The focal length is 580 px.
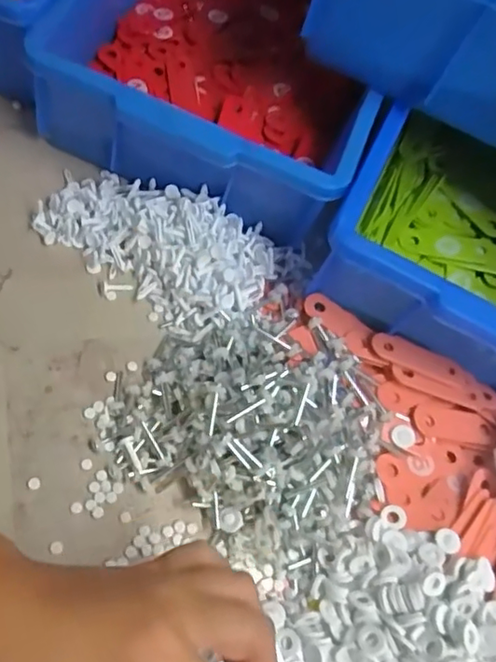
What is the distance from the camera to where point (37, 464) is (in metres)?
0.36

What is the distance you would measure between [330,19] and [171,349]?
0.25 metres

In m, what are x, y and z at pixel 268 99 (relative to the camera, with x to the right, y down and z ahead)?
(0.014, -0.193, 0.510)

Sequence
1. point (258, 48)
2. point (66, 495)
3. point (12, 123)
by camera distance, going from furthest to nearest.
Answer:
point (258, 48) → point (12, 123) → point (66, 495)

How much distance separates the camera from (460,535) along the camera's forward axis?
1.276ft

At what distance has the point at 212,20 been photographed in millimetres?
558

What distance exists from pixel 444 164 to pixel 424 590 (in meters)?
0.34

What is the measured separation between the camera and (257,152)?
39.9 cm

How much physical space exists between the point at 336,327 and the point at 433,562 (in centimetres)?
16.8

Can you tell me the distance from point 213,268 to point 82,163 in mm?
149

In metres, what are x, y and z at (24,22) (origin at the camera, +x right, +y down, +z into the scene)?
(-0.158, -0.215, 0.404)

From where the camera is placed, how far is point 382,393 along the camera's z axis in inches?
16.74

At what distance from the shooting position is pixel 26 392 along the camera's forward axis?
38.0 centimetres

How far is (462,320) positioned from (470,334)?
0.46 inches

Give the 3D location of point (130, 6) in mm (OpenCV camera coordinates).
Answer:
(-111, -294, 541)

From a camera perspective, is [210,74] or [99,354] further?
[210,74]

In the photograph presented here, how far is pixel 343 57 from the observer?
444mm

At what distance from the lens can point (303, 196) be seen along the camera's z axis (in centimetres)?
42.7

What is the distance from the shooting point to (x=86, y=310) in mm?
421

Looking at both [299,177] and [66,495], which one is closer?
[66,495]

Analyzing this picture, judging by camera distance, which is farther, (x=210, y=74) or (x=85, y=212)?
(x=210, y=74)

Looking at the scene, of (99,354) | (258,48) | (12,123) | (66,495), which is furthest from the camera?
(258,48)

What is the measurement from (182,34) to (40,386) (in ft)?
1.16
